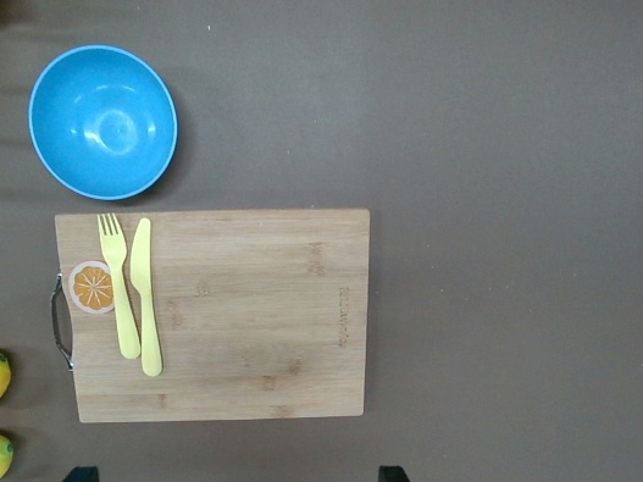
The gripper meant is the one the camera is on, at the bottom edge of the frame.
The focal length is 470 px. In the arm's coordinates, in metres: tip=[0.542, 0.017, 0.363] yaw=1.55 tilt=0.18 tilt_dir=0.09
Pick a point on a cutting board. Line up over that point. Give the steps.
Cutting board: pixel (259, 289)
Where the gripper would land: (253, 269)
Error right in the image ≈ 0.005 m
Error up in the image ≈ -0.022 m
Image right, in the arm's axes = (cos(yaw), sin(yaw)) = (cos(1.55), sin(1.55)) = (0.021, 1.000)
Image up, in the arm's axes = (-sin(yaw), cos(yaw)) = (-1.000, 0.021)
Move = error right * image right + error up * image up = 0.005 * (0.021, 1.000) + (-0.022) * (-1.000, 0.021) = (0.022, 0.005) m
Goal = tip + move = (0.542, 0.017) + (0.022, 0.005) = (0.564, 0.022) m
Distance to move = sqrt(0.022^2 + 0.005^2) = 0.023 m
Already lined up (within 0.02 m)? 0.023 >= 0.02, so no
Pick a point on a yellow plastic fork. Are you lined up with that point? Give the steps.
Yellow plastic fork: pixel (112, 238)
Where the gripper would land: (253, 269)
Error right in the image ≈ -0.144 m
Error up in the image ≈ 0.037 m
Image right, in the arm's axes = (cos(yaw), sin(yaw)) = (cos(1.55), sin(1.55)) = (0.021, 1.000)
Image up, in the arm's axes = (-sin(yaw), cos(yaw)) = (-1.000, 0.021)
Move = error right * image right + error up * image up = -0.144 * (0.021, 1.000) + 0.037 * (-1.000, 0.021) = (-0.040, -0.143) m
Goal = tip + move = (0.542, 0.017) + (-0.040, -0.143) = (0.502, -0.126) m
Distance to move = sqrt((-0.040)^2 + (-0.143)^2) = 0.148 m
Lined up (within 0.02 m)? 0.148 >= 0.02, so no
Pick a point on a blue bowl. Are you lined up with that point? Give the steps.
Blue bowl: pixel (101, 109)
Where the gripper would land: (253, 269)
Error right in the image ≈ -0.144 m
Error up in the image ≈ 0.163 m
Image right, in the arm's axes = (cos(yaw), sin(yaw)) = (cos(1.55), sin(1.55)) = (0.021, 1.000)
Image up, in the arm's axes = (-sin(yaw), cos(yaw)) = (-1.000, 0.021)
Move = error right * image right + error up * image up = -0.144 * (0.021, 1.000) + 0.163 * (-1.000, 0.021) = (-0.166, -0.141) m
Goal = tip + move = (0.542, 0.017) + (-0.166, -0.141) = (0.376, -0.124) m
Distance to move = sqrt((-0.166)^2 + (-0.141)^2) = 0.218 m
Lined up (within 0.02 m)? 0.218 >= 0.02, so no
